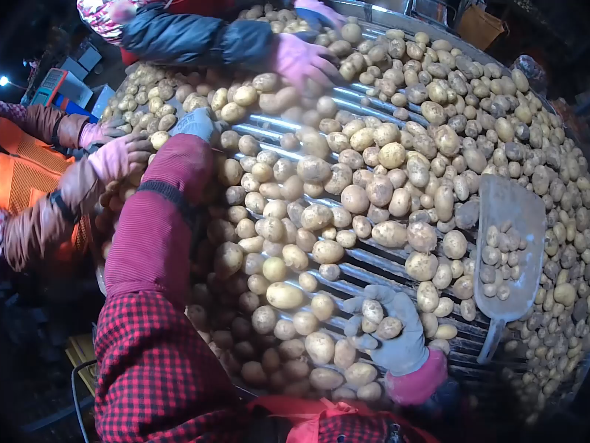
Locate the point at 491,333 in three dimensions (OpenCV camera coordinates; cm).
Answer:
(32.2, 18.5, 23.2)

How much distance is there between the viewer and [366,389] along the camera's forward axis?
0.30 metres

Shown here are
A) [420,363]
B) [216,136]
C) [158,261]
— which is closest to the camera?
[158,261]

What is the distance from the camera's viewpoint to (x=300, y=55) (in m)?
0.33

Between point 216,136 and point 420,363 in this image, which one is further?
point 216,136

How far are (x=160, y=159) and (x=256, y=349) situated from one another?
0.34 meters

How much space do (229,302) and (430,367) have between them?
33.5 centimetres

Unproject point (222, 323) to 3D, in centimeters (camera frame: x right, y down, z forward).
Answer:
(-12.8, 17.9, 35.7)

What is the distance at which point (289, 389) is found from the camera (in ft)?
0.99

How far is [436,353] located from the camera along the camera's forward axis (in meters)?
0.24

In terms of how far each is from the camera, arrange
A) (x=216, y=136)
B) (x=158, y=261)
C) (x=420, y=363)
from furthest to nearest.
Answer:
(x=216, y=136), (x=420, y=363), (x=158, y=261)

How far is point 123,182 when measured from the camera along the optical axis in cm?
42.8

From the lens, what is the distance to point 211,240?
1.231 feet

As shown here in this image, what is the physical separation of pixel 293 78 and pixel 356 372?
0.53m

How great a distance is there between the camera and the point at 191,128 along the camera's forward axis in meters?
0.34

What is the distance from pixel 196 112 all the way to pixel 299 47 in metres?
0.22

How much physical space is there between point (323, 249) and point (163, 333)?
25.1 cm

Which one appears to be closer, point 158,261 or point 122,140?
point 158,261

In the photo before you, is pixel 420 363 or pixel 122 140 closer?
pixel 420 363

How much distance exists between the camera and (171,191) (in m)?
0.26

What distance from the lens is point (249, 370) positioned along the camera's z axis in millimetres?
327

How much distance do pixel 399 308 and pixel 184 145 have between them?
36.3cm

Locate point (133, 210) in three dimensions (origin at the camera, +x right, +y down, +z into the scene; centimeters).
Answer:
(-18.3, -1.3, 21.0)
